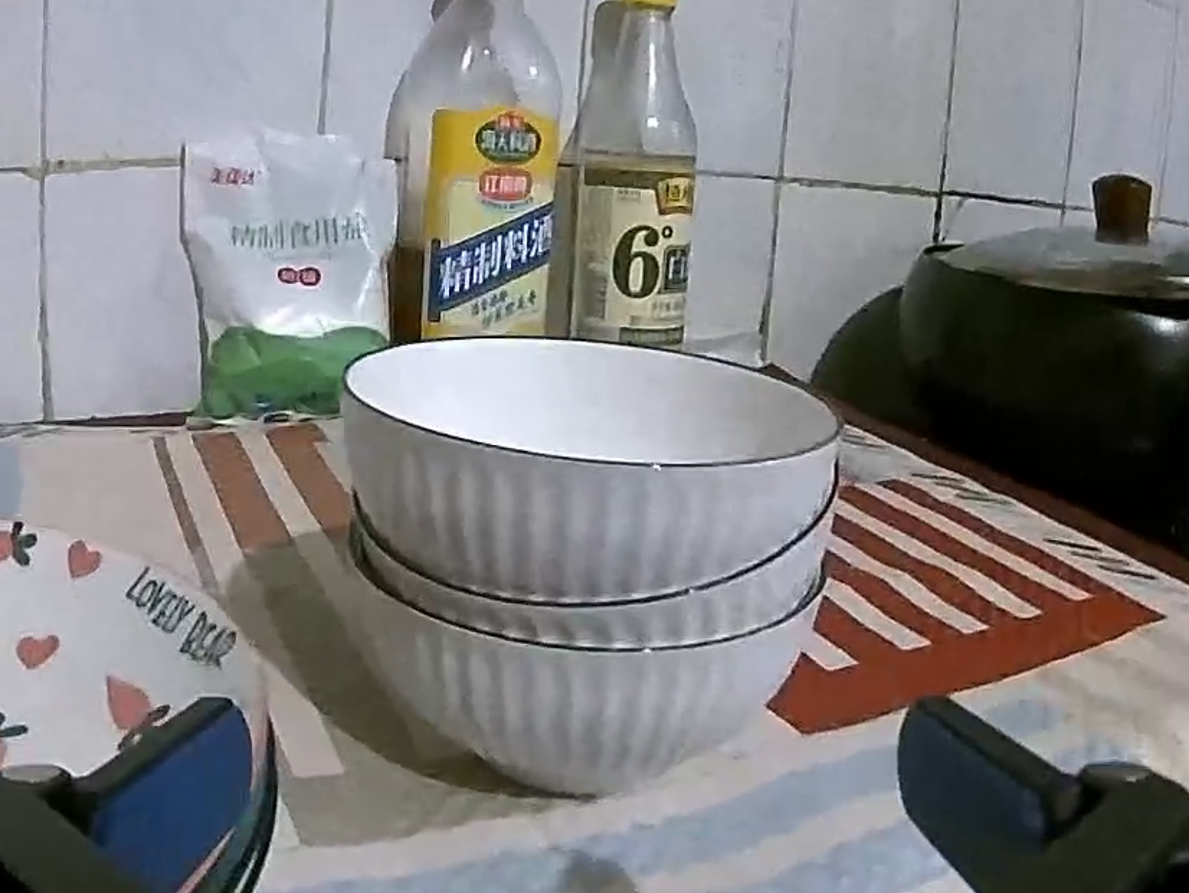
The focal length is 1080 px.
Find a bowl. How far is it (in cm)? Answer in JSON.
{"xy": [531, 470], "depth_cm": 20.3}
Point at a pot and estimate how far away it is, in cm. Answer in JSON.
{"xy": [1074, 359], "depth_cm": 53.4}
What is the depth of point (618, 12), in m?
0.58
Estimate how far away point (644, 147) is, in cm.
57.1
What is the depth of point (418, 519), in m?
0.22
